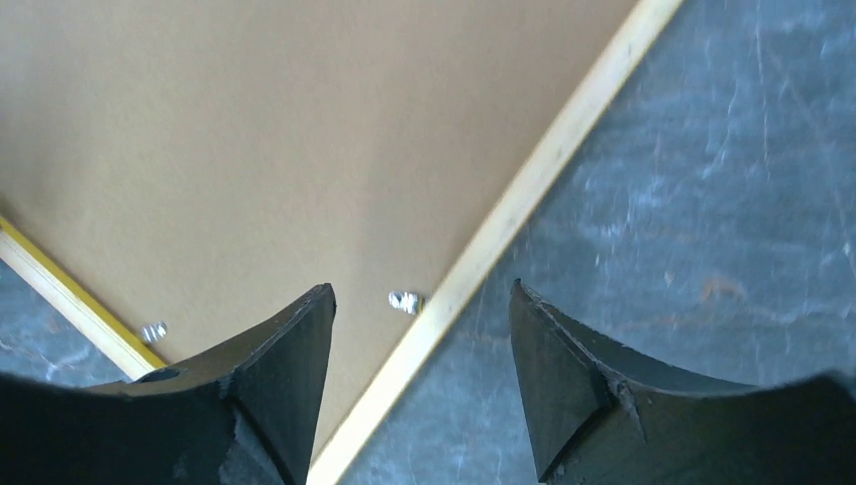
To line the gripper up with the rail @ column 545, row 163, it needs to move sixty-one millimetres right.
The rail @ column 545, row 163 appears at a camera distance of two hundred sixteen millimetres.
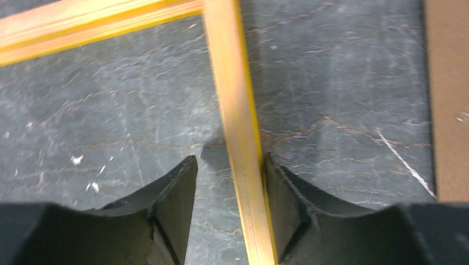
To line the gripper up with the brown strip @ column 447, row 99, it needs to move one hundred twelve millimetres right.
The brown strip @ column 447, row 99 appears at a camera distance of one hundred twenty-two millimetres.
